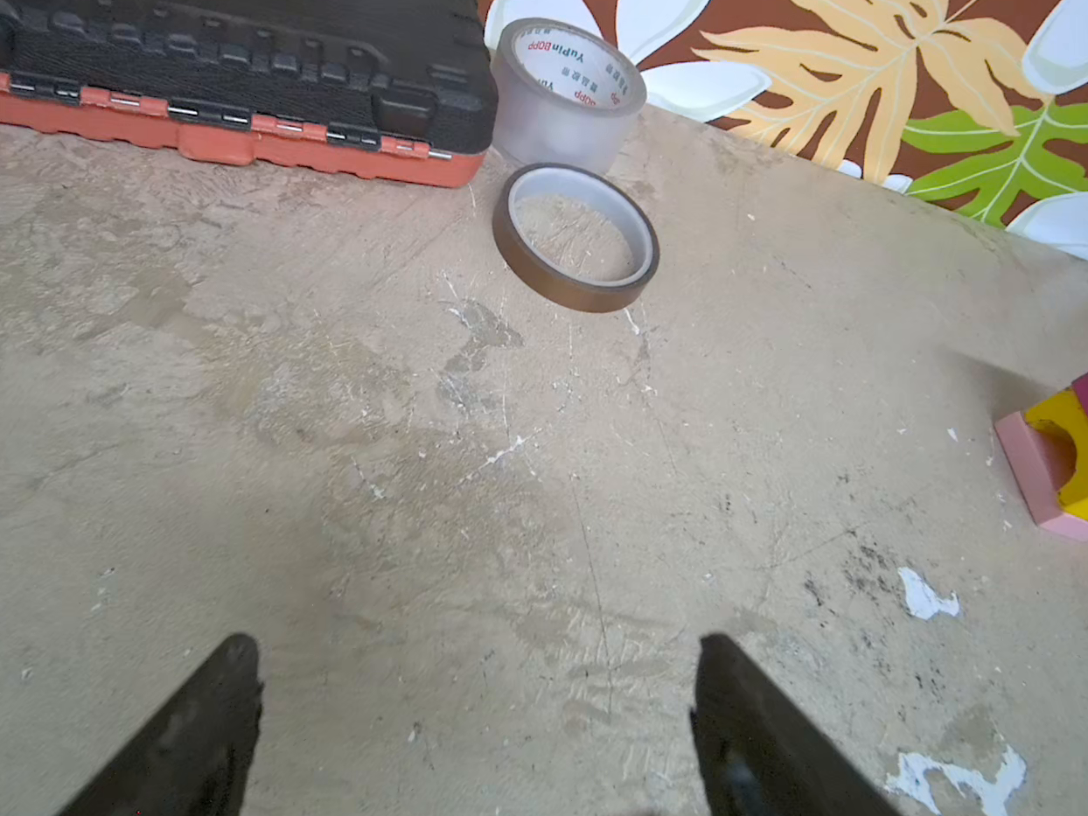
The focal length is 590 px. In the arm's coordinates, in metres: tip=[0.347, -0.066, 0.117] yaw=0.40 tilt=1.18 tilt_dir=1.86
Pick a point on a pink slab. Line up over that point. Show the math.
Pink slab: pixel (1038, 458)
Going straight down, the gripper lands at: (374, 765)
Gap right in the image ≈ 0.336 m
Gap up in the image ≈ 0.133 m
Image right, in the arm's axes = (cos(yaw), sin(yaw)) = (cos(0.40), sin(0.40)) = (0.921, 0.389)
Image up, in the arm's axes = (-sin(yaw), cos(yaw)) = (-0.389, 0.921)
Move = gap right * image right + gap up * image up = 0.336 * (0.921, 0.389) + 0.133 * (-0.389, 0.921) = (0.258, 0.253) m
Target = tip + move = (0.347, -0.066) + (0.258, 0.253) = (0.605, 0.187) m
Distance to move = sqrt(0.258^2 + 0.253^2) = 0.361 m
Lined up already (within 0.02 m)? 0.361 >= 0.02, so no
